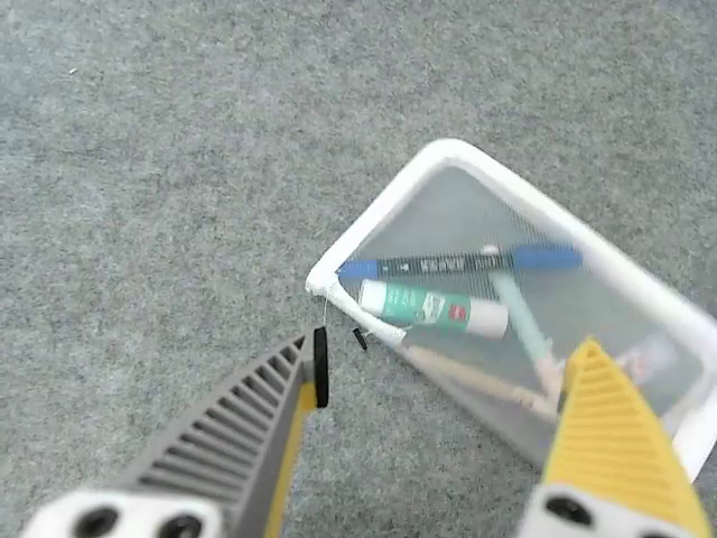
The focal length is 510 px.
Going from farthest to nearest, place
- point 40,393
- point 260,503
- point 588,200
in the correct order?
point 588,200 → point 40,393 → point 260,503

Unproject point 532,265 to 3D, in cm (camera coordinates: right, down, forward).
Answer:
(10.3, 0.1, 28.4)

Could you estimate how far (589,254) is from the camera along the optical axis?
0.937 feet

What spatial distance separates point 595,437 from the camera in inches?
3.91

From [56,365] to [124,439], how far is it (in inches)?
1.86

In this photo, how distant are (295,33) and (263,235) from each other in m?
0.120

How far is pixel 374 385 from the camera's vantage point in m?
0.266

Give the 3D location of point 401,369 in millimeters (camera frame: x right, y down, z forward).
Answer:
(29, 56, 269)

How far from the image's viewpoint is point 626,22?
328 mm

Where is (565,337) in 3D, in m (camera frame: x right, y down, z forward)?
(0.118, 0.040, 0.278)

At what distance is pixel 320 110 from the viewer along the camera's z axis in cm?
28.5

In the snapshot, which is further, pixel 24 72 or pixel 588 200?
pixel 588 200

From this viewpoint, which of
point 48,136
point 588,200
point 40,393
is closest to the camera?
point 40,393

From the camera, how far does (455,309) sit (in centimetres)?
27.4

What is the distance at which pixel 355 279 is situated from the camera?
0.885ft

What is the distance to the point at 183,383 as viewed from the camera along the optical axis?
24.7 centimetres

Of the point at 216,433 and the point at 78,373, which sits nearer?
the point at 216,433

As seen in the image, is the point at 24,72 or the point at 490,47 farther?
the point at 490,47

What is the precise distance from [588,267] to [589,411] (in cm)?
19.9

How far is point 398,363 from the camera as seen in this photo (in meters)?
0.269

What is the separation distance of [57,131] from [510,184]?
243 mm

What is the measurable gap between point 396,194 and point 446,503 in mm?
163

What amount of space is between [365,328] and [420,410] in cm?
5.1
